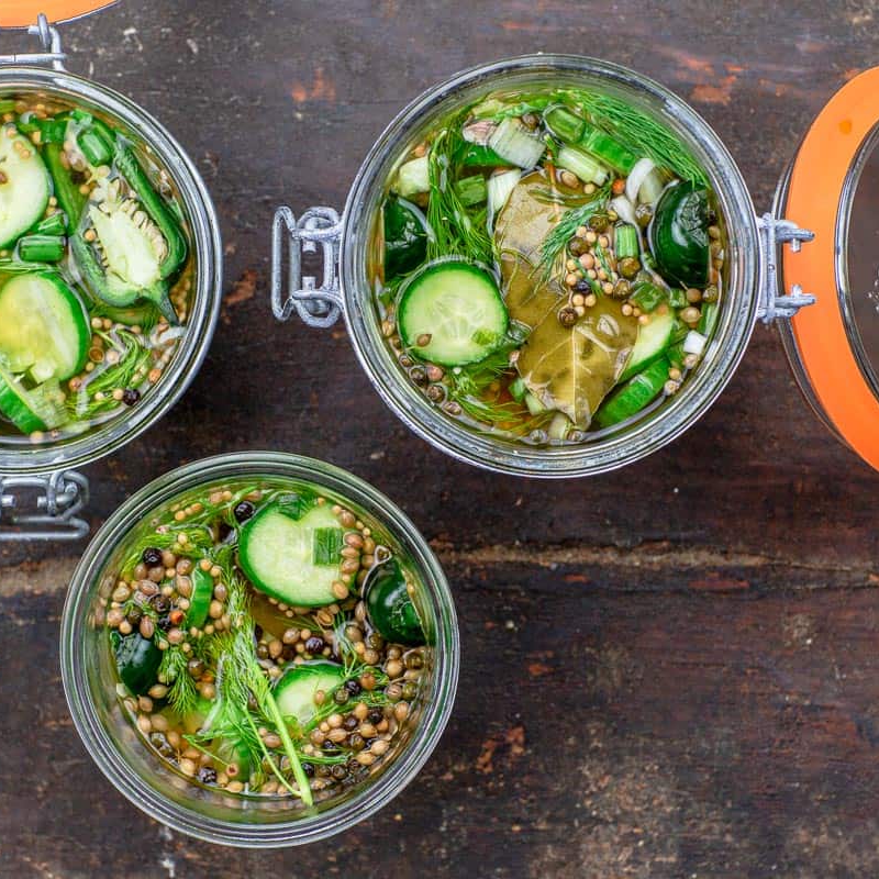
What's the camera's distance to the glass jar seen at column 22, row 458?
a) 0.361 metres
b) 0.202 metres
a
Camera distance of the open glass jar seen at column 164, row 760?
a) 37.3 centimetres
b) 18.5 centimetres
a
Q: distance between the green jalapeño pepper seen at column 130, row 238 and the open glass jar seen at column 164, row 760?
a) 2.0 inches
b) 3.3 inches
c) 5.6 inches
c
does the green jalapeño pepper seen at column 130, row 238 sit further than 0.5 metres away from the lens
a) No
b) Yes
a
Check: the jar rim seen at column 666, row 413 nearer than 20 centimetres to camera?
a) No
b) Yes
a
